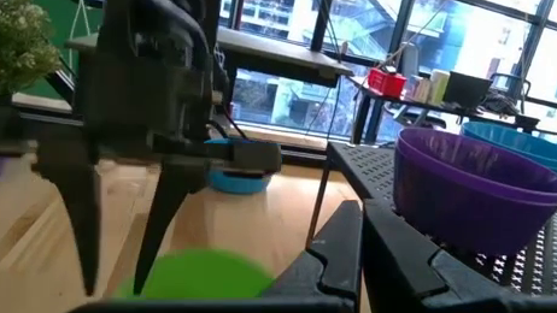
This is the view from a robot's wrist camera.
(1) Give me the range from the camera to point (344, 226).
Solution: 3.3 in
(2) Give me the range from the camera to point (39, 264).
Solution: 14.6 in
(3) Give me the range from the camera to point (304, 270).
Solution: 2.6 in
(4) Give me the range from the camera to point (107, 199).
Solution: 19.5 in
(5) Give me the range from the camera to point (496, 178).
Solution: 11.5 in
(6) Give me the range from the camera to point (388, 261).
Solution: 2.9 in
